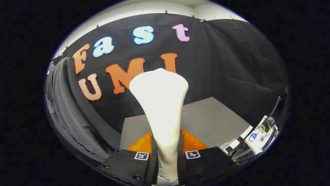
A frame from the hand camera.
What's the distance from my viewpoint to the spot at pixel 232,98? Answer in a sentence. The camera sees the spot at pixel 232,98 at a depth of 0.854 m.
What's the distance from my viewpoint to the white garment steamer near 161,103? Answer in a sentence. The camera sees the white garment steamer near 161,103 at a depth of 0.111 m.
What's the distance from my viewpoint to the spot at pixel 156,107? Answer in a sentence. The camera sees the spot at pixel 156,107 at a depth of 0.111 m.
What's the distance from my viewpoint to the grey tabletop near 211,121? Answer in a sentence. The camera sees the grey tabletop near 211,121 at a depth of 0.335 m.
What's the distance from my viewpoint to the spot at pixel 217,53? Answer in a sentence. The camera sees the spot at pixel 217,53 at a depth of 0.822 m.
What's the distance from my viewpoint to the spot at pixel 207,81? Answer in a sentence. The camera sees the spot at pixel 207,81 at a depth of 1.085 m.
